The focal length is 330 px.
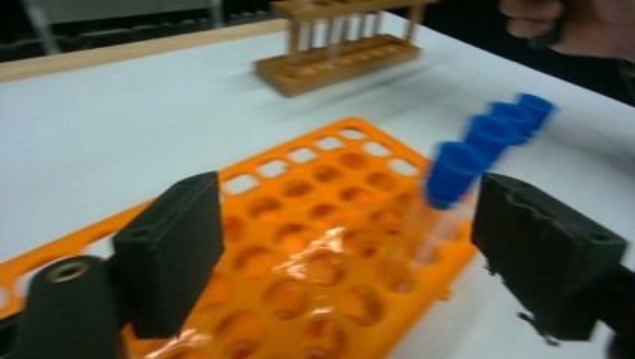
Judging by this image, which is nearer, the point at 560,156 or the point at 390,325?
the point at 390,325

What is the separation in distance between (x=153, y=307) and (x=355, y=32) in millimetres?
536

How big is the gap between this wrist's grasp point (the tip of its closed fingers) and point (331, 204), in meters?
0.062

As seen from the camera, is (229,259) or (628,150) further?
(628,150)

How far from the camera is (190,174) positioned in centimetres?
24.9

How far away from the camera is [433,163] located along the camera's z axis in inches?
4.07

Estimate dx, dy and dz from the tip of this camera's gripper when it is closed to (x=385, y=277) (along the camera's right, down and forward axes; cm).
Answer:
(2.1, 3.7, 3.4)

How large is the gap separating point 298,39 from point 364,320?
10.97 inches

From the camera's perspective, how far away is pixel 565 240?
6.4 cm

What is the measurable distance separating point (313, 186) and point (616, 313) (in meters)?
0.137

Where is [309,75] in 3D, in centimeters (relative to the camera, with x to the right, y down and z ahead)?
(-0.9, -11.7, 36.2)

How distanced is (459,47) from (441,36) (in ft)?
0.149

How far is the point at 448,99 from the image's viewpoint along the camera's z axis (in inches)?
15.34

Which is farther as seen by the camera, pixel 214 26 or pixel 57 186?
pixel 214 26

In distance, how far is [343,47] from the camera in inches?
17.06

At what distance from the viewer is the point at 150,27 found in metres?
1.961

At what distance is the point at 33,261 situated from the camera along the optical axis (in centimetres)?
13.3

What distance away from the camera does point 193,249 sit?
0.081 metres

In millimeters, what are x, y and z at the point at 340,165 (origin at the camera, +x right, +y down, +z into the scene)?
(14, -9, 199)

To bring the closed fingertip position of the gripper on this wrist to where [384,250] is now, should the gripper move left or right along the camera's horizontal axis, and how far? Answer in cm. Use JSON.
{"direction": "right", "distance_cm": 2.3}

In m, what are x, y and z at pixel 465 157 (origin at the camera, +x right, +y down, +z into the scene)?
(0.045, -0.007, 0.099)

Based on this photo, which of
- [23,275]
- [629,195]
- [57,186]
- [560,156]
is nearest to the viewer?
[23,275]

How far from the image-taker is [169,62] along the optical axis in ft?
1.246

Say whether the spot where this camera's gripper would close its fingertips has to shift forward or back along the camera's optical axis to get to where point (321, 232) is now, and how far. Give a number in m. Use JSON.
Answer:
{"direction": "forward", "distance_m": 0.046}

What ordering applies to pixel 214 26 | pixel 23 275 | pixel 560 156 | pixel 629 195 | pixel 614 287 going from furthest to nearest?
1. pixel 214 26
2. pixel 560 156
3. pixel 629 195
4. pixel 23 275
5. pixel 614 287

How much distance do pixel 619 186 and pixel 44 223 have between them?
0.461 m

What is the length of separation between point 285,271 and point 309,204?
0.042 m
